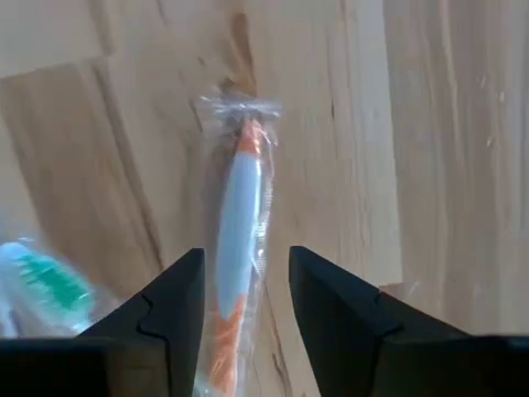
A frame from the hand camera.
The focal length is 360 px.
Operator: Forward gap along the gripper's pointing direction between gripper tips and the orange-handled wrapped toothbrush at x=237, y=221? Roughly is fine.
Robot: 2cm
